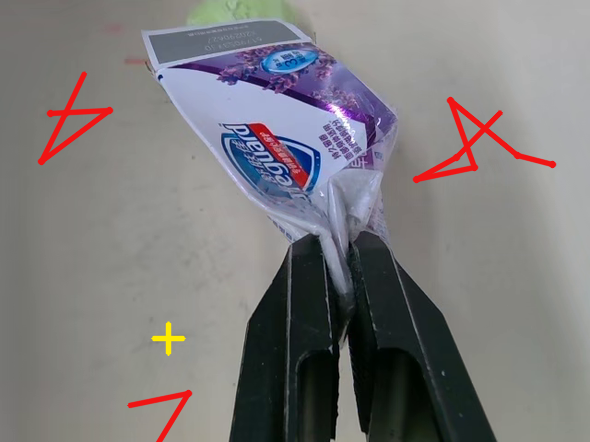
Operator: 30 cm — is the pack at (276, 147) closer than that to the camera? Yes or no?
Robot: yes
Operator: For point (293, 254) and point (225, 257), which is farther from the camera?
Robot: point (225, 257)
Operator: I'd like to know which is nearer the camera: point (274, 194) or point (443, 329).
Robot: point (443, 329)
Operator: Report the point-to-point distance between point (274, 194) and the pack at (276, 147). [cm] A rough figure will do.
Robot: 2 cm
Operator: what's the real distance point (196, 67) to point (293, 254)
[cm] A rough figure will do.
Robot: 8 cm
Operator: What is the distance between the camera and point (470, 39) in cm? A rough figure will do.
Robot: 20 cm
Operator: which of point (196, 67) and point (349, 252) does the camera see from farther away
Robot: point (196, 67)
